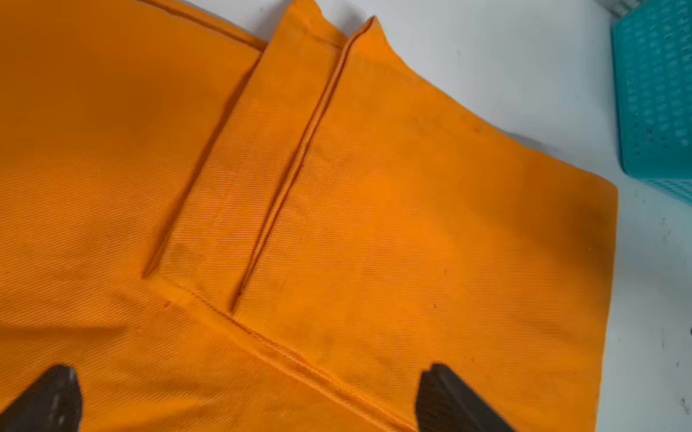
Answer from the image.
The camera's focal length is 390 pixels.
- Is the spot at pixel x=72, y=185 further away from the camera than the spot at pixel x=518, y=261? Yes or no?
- No.
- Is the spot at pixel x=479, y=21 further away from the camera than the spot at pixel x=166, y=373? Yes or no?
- Yes.
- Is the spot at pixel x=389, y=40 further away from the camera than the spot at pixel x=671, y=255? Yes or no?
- No.
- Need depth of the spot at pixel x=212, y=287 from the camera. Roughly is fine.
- ~210 millimeters.
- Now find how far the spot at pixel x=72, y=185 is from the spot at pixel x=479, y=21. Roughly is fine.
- ~395 millimeters.
